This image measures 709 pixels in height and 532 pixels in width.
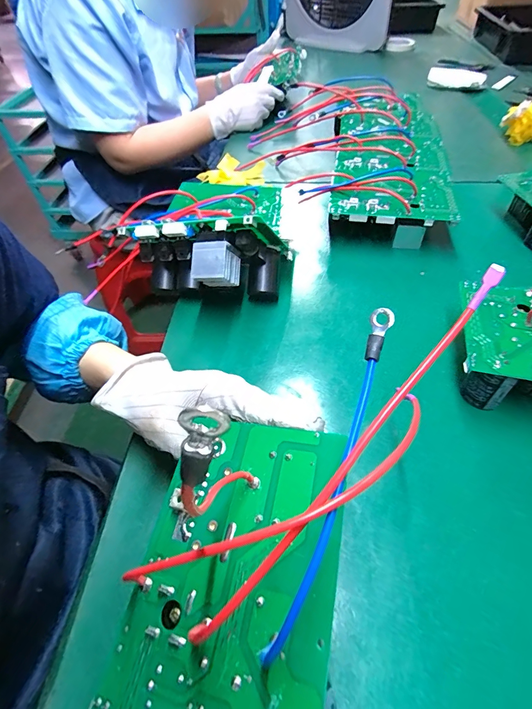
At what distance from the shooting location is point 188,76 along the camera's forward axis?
788 millimetres

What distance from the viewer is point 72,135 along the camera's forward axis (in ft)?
2.35

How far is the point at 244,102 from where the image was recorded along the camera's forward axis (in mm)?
677

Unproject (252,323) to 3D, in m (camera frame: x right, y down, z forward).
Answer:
(-0.014, -0.036, 0.400)

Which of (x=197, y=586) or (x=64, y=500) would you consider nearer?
(x=197, y=586)

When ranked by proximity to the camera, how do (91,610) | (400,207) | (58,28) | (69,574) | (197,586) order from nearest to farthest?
(197,586)
(91,610)
(69,574)
(400,207)
(58,28)

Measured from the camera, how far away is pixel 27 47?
60.9cm

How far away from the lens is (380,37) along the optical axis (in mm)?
1140

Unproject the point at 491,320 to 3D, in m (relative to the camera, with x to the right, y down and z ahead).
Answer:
(0.201, -0.032, 0.314)

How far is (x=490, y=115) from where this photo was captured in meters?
0.75

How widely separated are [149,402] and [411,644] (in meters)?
0.23

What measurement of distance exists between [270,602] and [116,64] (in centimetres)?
77.2

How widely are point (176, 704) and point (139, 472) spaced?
149 mm

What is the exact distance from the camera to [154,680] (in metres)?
0.19

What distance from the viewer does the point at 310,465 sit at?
8.55 inches

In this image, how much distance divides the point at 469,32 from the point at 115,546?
188.4 cm

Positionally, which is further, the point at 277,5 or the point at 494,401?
the point at 277,5

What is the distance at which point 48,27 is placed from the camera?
21.62 inches

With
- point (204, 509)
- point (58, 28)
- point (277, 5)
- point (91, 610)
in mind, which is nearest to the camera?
point (204, 509)

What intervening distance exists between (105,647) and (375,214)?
0.46 m

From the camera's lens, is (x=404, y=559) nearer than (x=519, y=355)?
Yes

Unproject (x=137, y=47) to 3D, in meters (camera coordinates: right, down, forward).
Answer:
(-0.220, -0.527, 0.584)

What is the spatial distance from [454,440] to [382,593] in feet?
0.45
